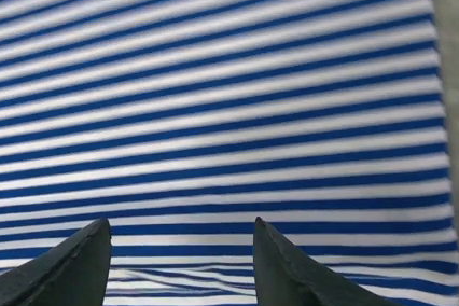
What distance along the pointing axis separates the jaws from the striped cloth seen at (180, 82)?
roughly 7.4 cm
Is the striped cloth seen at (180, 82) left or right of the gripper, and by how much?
left 0.2 cm
